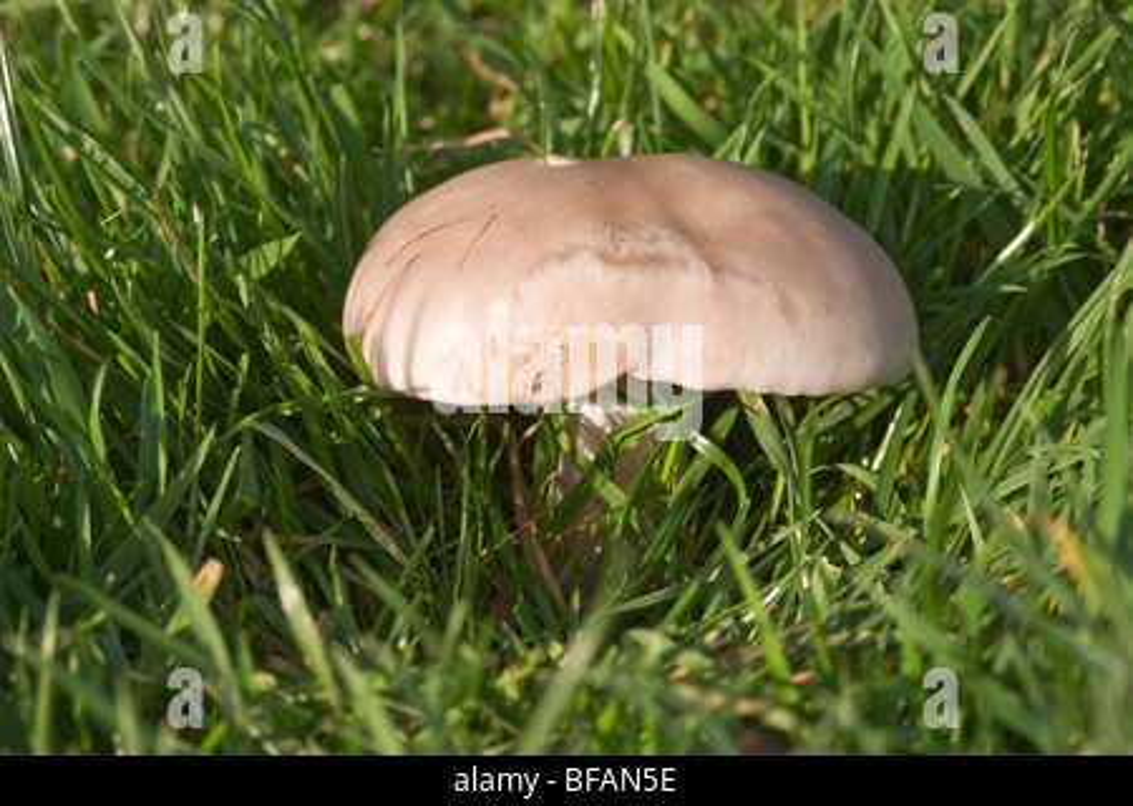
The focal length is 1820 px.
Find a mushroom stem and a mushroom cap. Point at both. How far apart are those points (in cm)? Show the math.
Mushroom stem: at (592, 439), depth ~ 32.1 cm
Mushroom cap: at (615, 275), depth ~ 28.1 cm
Offset in the image plane ~ 2.6 cm
Depth offset = 32.1 - 28.1 = 4.0 cm
Total distance = sqrt(offset in the image plane**2 + depth offset**2) = sqrt(2.6**2 + 4.0**2) = 4.8 cm
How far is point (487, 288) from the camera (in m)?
0.28
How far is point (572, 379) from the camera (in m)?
0.28
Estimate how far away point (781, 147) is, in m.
0.37
